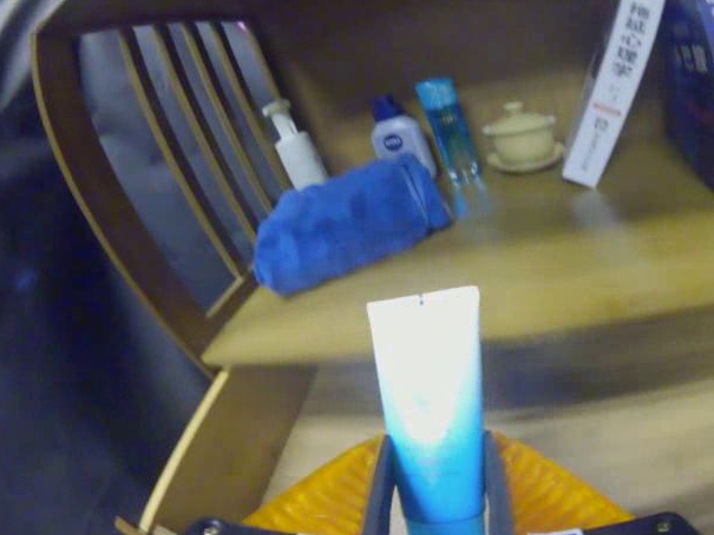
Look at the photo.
Q: Which of these two is further from the camera: the point at (478, 48), the point at (589, 141)?
A) the point at (478, 48) B) the point at (589, 141)
A: A)
Q: I want to know how far the point at (660, 171) is from the camera.
A) 182 millimeters B) 280 millimeters C) 118 millimeters
A: B)
Q: What's the z-distance of the point at (692, 418) from the camera?
A) 266 millimeters B) 107 millimeters C) 169 millimeters D) 68 millimeters
A: C)
Q: What is the depth value of the point at (341, 15)?
A) 401 millimeters B) 213 millimeters
A: A)
Q: Work out how far the point at (420, 236) is from the camera's viewpoint.
A) 317 millimeters B) 655 millimeters
A: A)
Q: Using depth, how far is the point at (660, 171) from the point at (341, 15)?
A) 263 millimeters B) 435 millimeters
A: B)
Q: the depth at the point at (201, 183)?
A) 80 millimeters B) 38 millimeters C) 168 millimeters D) 354 millimeters
A: D)
